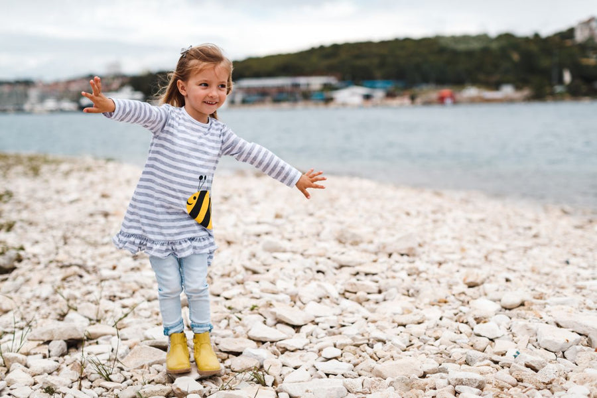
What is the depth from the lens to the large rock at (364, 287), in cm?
444.1
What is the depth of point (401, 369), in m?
2.969
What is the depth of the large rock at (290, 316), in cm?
385.7
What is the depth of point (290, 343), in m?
3.498
